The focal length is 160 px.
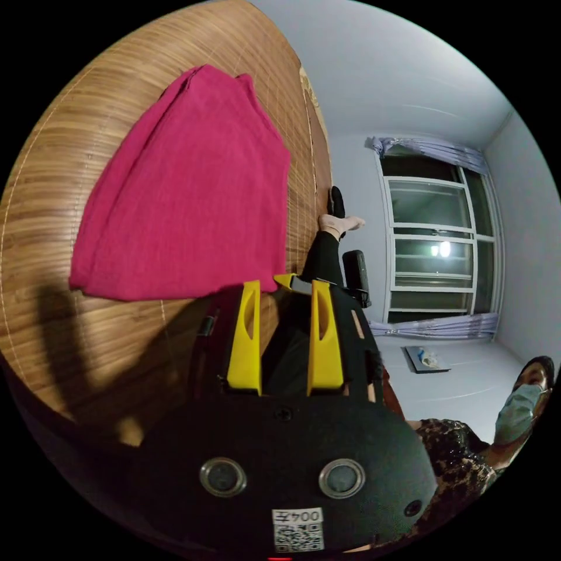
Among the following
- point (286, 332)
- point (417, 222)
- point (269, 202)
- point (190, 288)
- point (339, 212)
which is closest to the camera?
point (190, 288)

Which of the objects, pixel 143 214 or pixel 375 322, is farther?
pixel 375 322

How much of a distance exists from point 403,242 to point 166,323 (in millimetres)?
2897

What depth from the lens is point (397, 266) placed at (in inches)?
87.29

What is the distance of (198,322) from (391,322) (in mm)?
2941

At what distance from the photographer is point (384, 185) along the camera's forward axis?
1.99 m

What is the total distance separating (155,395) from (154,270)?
5.01 inches

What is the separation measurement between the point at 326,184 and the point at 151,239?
1262 mm

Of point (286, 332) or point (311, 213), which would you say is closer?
point (286, 332)

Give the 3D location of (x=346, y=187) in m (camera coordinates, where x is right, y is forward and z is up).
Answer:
(0.990, 2.177, 1.527)

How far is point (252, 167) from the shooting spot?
0.758 ft

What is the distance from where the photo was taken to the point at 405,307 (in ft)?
7.37

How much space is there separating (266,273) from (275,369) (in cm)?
18.8

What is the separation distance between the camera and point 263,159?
25.6 centimetres

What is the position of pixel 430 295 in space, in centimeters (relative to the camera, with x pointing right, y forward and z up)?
(245.1, 206.5, -16.5)

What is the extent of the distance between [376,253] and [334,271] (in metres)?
2.12

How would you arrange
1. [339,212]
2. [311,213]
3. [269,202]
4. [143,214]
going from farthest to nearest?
[339,212] → [311,213] → [269,202] → [143,214]

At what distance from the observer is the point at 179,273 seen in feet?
0.48

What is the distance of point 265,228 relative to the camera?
0.941ft

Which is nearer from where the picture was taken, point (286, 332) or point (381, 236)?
point (286, 332)

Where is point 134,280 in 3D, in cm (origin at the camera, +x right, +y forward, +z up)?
(-12.0, 10.1, 0.5)

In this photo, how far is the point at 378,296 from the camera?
2299 millimetres

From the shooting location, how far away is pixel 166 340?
0.14 meters
